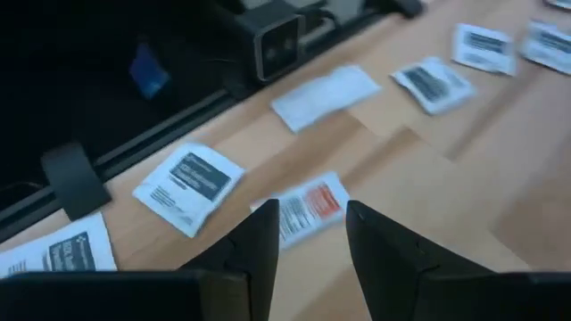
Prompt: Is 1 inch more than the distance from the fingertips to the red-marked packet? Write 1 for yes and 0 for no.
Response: 0

